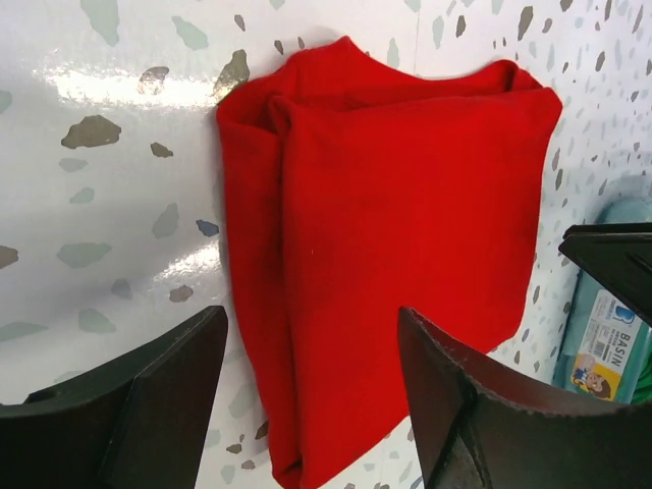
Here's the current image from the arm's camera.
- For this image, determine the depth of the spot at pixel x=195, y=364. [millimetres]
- Looking through the camera, the spot at pixel x=195, y=364 is about 111 mm away.
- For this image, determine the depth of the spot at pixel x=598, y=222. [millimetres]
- Looking through the camera, the spot at pixel x=598, y=222 is about 461 mm away.
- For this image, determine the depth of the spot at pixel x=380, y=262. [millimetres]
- Looking through the camera, the spot at pixel x=380, y=262 is about 201 mm away.
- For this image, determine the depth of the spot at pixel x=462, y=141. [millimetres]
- Looking through the camera, the spot at pixel x=462, y=141 is about 216 mm away.
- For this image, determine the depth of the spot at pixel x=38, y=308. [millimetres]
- Looking through the camera, the spot at pixel x=38, y=308 is about 144 mm away.
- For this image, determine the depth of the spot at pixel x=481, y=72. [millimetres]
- Looking through the camera, the spot at pixel x=481, y=72 is about 257 mm away.
